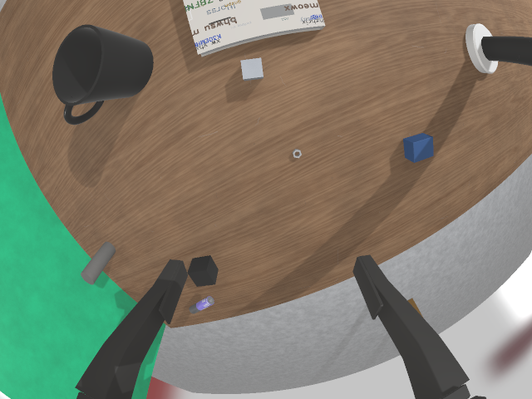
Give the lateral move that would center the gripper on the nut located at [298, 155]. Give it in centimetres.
3.7 centimetres right
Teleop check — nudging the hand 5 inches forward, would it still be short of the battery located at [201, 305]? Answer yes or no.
yes
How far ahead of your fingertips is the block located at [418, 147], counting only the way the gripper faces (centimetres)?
15.1 centimetres
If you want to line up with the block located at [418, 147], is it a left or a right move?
right
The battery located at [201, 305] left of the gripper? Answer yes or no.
yes
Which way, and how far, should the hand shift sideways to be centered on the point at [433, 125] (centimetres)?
24.5 centimetres right
